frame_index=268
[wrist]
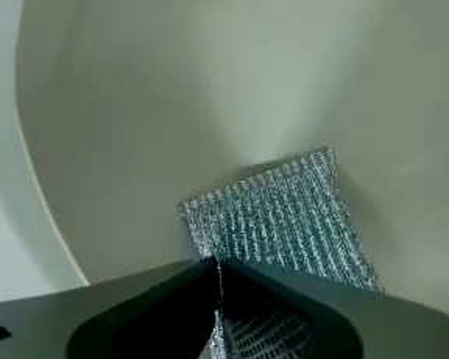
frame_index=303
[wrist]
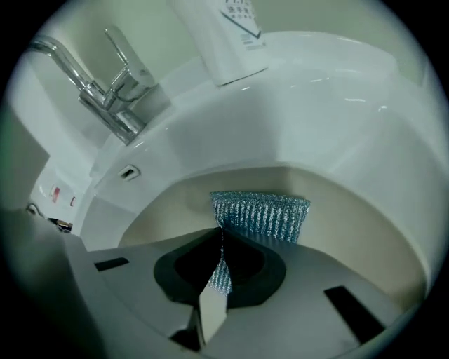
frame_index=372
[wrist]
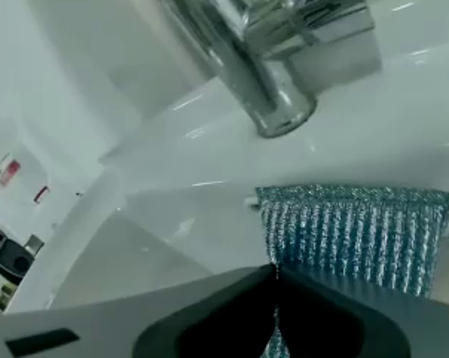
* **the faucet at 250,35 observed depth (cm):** 10
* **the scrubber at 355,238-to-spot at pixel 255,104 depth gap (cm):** 3
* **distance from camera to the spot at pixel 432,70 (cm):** 8
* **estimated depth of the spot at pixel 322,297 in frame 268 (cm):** 7
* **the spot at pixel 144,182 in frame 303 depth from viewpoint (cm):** 13
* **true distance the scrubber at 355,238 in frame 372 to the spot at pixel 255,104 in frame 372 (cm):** 10
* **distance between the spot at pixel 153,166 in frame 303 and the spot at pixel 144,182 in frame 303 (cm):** 4
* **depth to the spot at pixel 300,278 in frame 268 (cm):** 9
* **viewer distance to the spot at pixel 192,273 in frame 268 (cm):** 10
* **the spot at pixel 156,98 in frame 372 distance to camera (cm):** 36
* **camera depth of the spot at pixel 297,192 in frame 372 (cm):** 11
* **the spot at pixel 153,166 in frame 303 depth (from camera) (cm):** 10
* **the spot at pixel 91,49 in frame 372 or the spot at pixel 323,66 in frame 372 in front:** spot at pixel 323,66 in frame 372
